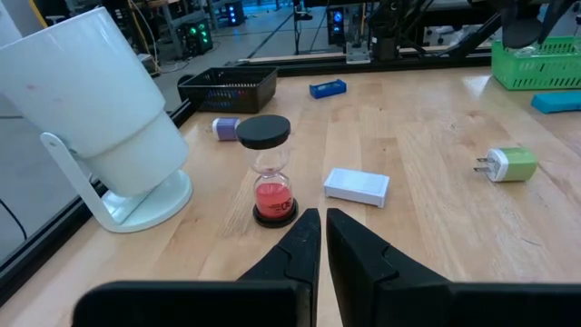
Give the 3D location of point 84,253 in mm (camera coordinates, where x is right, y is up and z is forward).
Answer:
(-200, -84, 280)

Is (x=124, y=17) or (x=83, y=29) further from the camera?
(x=124, y=17)

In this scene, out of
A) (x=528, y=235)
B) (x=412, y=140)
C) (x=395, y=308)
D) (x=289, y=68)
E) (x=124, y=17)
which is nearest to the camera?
(x=395, y=308)

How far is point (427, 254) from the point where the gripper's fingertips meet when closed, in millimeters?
172

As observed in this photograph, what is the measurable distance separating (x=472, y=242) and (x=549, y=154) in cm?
17.9

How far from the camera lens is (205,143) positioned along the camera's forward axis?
0.44 metres

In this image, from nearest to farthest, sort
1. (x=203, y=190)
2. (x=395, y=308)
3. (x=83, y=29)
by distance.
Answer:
(x=395, y=308) → (x=83, y=29) → (x=203, y=190)

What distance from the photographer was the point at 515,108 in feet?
1.39

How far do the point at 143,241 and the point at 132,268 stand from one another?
3.3cm

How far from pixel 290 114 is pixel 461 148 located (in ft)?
0.84

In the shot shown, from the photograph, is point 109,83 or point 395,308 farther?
point 109,83

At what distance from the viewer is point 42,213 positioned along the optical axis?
1.55 metres

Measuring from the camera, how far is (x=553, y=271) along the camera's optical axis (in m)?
0.21

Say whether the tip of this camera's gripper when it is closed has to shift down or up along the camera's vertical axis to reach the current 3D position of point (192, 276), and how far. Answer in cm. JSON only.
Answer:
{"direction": "down", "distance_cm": 7.3}

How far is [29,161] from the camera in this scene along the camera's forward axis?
83.28 inches

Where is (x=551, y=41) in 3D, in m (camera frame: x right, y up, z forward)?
(0.443, 0.215, 0.499)

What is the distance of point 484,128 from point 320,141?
21.8cm

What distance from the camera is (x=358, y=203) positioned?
0.30m

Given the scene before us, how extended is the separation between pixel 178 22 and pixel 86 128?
13.470 ft

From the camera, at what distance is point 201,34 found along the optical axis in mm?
3920

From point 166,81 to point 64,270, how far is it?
337.9cm

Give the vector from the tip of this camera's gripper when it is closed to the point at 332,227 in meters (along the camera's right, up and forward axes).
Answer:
(0.002, 0.000, -0.018)

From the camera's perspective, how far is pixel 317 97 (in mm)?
533

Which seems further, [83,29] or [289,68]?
[289,68]

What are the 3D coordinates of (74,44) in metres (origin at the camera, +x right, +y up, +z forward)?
(-0.159, 0.089, 0.212)

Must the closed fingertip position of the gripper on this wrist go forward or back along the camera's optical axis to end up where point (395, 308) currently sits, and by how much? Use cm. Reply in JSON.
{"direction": "back", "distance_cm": 5.9}

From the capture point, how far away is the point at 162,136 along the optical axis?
0.935ft
